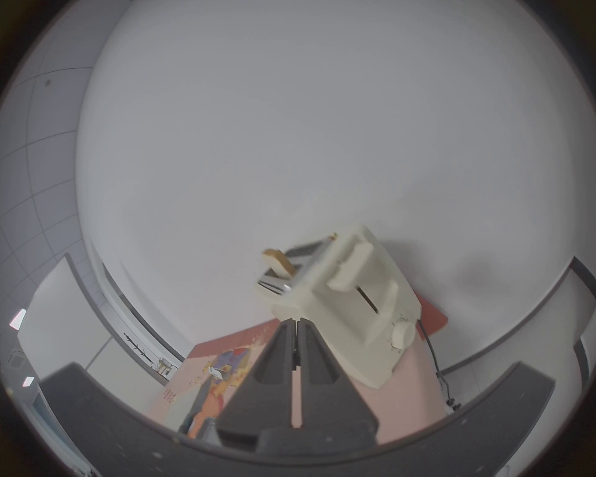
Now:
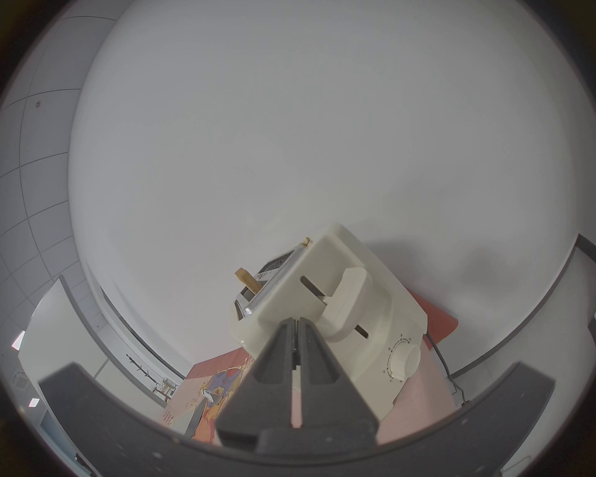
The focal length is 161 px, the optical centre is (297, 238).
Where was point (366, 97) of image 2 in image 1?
[391, 114]
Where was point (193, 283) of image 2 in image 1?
[209, 265]
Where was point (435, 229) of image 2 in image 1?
[436, 234]
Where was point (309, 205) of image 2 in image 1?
[331, 203]
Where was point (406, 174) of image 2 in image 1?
[416, 186]
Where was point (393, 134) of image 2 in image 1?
[409, 150]
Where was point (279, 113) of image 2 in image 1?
[312, 118]
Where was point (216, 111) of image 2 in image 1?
[251, 107]
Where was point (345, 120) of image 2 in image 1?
[371, 133]
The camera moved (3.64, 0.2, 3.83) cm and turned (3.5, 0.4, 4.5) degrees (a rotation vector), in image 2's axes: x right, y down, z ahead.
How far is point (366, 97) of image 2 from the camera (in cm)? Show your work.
Same point in image 1: (391, 114)
Lens distortion: too large to triangulate
Depth ≈ 17.2 cm
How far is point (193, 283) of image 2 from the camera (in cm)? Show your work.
Same point in image 1: (209, 265)
Lens distortion: too large to triangulate
Depth ≈ 40.8 cm
